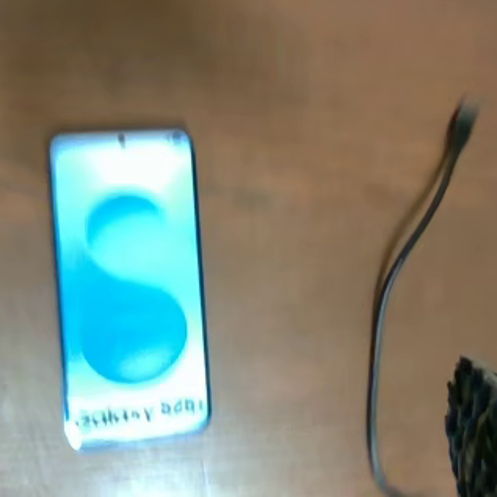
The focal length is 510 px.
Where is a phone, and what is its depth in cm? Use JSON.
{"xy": [124, 170], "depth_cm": 26.3}
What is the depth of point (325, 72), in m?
0.300
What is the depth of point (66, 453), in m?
0.262
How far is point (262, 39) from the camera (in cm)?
29.1
